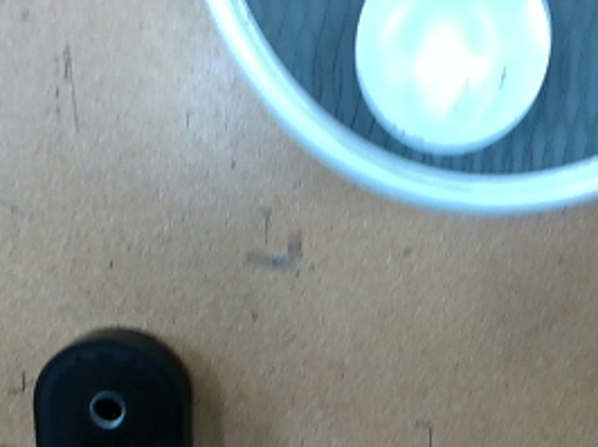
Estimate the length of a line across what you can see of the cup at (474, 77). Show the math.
Actual span ≈ 7.2 cm
Opposite edges: (358, 77), (542, 77)
Apparent span = 542 - 358 = 184 px
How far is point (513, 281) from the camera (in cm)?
54.4
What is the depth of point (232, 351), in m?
0.56
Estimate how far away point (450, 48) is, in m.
0.32
